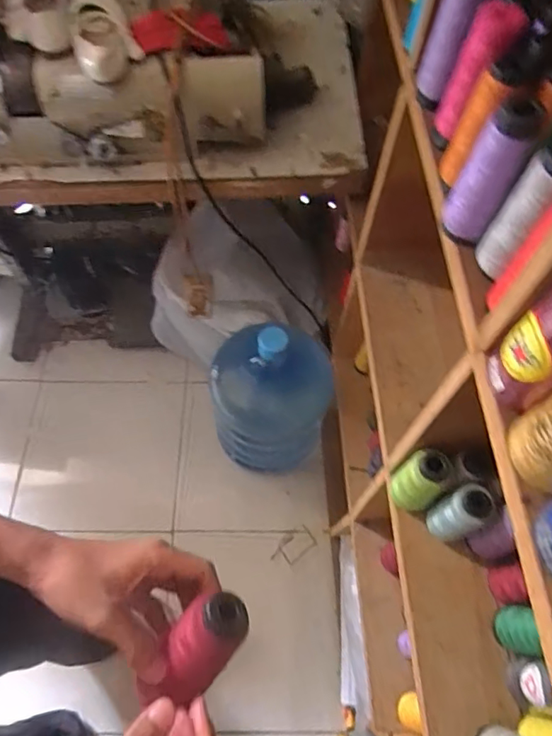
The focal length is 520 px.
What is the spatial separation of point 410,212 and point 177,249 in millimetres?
638

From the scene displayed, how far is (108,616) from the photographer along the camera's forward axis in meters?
0.346

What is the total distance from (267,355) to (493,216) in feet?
2.024

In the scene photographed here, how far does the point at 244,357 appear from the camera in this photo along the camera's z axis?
43.42 inches

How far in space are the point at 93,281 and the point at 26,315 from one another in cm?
21.6

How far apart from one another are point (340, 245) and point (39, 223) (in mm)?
821

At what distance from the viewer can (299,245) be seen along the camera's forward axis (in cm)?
130.4

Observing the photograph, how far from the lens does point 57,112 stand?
2.529 ft

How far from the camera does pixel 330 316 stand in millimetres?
1234

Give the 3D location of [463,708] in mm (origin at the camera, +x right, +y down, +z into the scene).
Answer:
(201, 363, 568)

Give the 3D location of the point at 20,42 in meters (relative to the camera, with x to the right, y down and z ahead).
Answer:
(-0.362, -0.462, 0.729)

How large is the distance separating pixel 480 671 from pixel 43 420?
1.201m

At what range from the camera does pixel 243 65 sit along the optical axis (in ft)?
2.498

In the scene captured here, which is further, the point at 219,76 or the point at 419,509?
the point at 219,76

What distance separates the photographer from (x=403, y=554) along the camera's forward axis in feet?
2.125

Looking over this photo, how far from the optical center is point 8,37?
2.376 feet

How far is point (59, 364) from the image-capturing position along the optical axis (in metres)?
1.444

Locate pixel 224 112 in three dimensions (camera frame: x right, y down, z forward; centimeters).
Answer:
(-7.9, -39.5, 79.6)

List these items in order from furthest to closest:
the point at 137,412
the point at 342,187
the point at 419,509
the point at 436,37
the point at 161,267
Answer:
the point at 137,412 → the point at 161,267 → the point at 342,187 → the point at 419,509 → the point at 436,37

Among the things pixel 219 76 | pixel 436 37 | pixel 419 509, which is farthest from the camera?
pixel 219 76

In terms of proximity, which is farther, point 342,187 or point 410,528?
point 342,187

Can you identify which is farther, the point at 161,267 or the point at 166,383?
the point at 166,383

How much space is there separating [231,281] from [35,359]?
0.625 m
